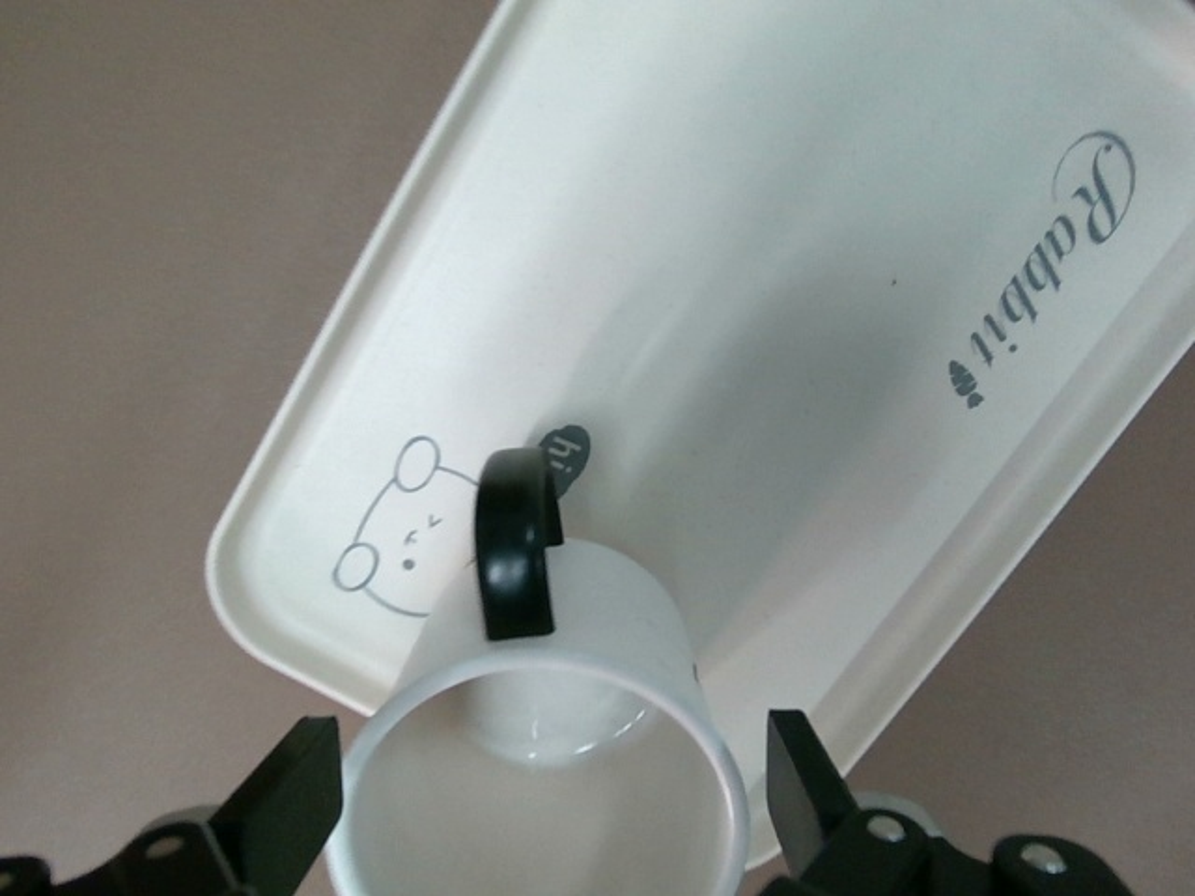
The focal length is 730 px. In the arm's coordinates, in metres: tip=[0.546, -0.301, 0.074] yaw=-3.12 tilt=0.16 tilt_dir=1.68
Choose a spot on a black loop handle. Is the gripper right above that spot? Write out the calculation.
Black loop handle: at (514, 551)
Going straight down, the gripper lands at: (568, 585)
Error right in the image ≈ -0.008 m
Error up in the image ≈ 0.043 m
Image right, in the arm's axes = (cos(yaw), sin(yaw)) = (cos(-3.12), sin(-3.12)) = (-1.000, -0.022)
Image up, in the arm's axes = (-sin(yaw), cos(yaw)) = (0.022, -1.000)
Move = error right * image right + error up * image up = -0.008 * (-1.000, -0.022) + 0.043 * (0.022, -1.000) = (0.009, -0.043) m
New position = tip + move = (0.546, -0.301) + (0.009, -0.043) = (0.555, -0.344) m
Length of the move = sqrt(0.009^2 + (-0.043)^2) = 0.044 m
Lined up (within 0.02 m)? 0.044 >= 0.02, so no
